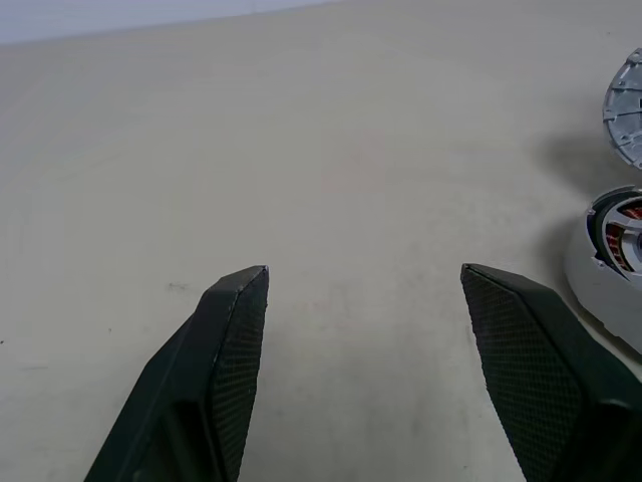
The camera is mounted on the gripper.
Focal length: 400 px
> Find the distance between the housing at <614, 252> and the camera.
Roughly 16.0 cm from the viewpoint.
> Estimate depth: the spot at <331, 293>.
It's 17.8 cm away.
